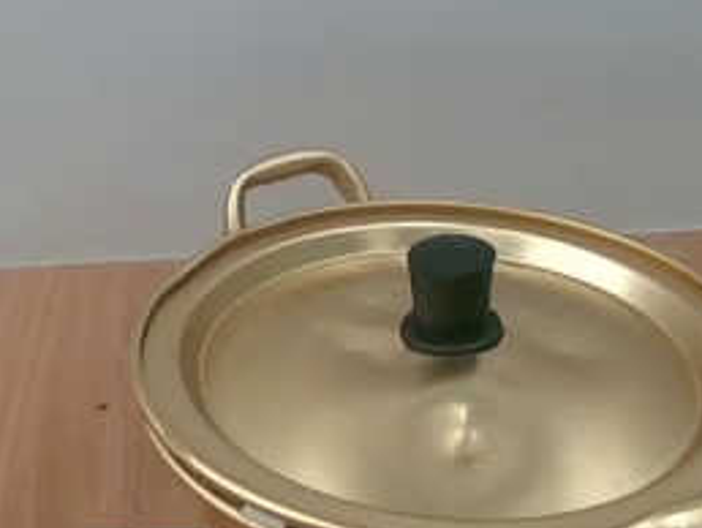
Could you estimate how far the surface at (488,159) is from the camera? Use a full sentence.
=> The camera sees the surface at (488,159) at a depth of 49.1 centimeters.
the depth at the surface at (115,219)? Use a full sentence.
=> Judging by eye, the surface at (115,219) is 48.1 centimeters from the camera.
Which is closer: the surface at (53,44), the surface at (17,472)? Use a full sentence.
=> Of the surface at (53,44) and the surface at (17,472), the camera is closer to the surface at (17,472).
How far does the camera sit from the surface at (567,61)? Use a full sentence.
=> The camera sees the surface at (567,61) at a depth of 47.4 centimeters.
